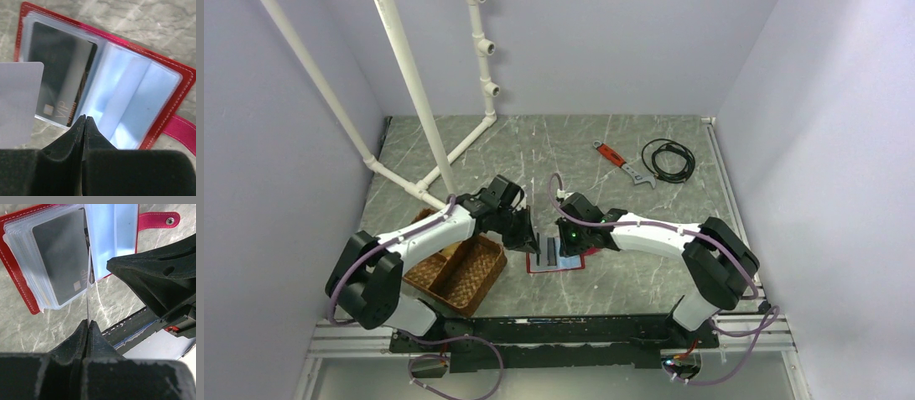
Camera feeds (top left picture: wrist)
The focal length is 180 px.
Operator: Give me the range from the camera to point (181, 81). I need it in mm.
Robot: 136mm or so.
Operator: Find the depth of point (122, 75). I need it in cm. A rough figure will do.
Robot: Around 14cm.
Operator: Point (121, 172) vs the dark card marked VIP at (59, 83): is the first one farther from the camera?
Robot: no
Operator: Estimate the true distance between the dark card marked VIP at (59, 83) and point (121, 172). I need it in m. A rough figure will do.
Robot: Close to 0.13m.
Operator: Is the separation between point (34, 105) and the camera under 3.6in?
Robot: no
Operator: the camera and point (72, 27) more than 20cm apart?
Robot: no
